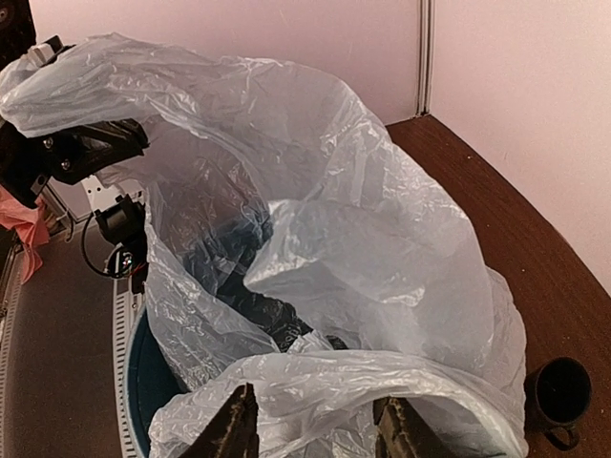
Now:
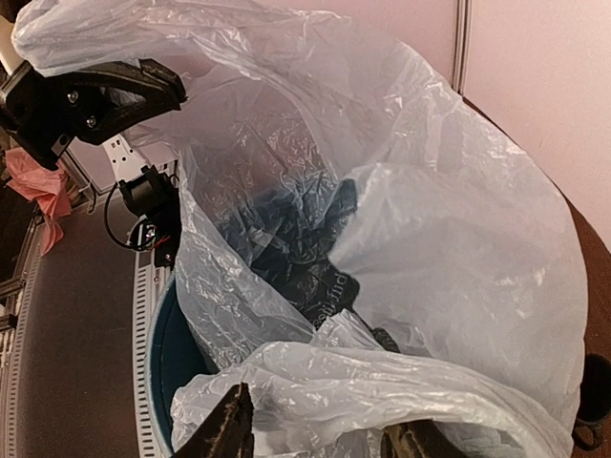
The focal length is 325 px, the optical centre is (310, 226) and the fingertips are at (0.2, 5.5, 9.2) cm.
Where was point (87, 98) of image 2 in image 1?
[61, 143]
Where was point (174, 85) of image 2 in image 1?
[136, 134]
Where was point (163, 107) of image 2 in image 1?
[128, 153]
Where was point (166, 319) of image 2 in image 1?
[141, 343]
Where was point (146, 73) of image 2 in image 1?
[112, 124]
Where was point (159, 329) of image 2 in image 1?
[135, 353]
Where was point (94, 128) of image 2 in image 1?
[68, 170]
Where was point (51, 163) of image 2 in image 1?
[30, 202]
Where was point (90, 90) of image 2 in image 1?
[63, 136]
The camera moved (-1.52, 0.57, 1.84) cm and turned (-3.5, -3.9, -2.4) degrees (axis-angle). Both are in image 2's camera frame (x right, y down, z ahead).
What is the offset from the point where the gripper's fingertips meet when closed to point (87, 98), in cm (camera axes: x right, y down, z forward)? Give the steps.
Match in image 1: (61, 143)
Lens distortion: too large to triangulate
Depth ≈ 13.7 cm
Right of the camera ≈ -12.1 cm
Down from the camera ≈ -6.9 cm
From the fingertips = (right, down, depth) - fingertips = (-12.1, -6.9, 13.7) - (0.2, 5.5, 9.2) = (-12.3, -12.4, 4.5) cm
Between the fingers? no
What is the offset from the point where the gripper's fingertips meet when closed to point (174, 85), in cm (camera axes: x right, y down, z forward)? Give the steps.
Match in image 1: (136, 134)
Lens distortion: too large to triangulate
Depth ≈ 13.0 cm
Right of the camera ≈ -6.2 cm
Down from the camera ≈ -6.5 cm
From the fingertips = (right, down, depth) - fingertips = (-6.2, -6.5, 13.0) - (0.2, 5.5, 9.2) = (-6.4, -12.0, 3.8) cm
Between the fingers? no
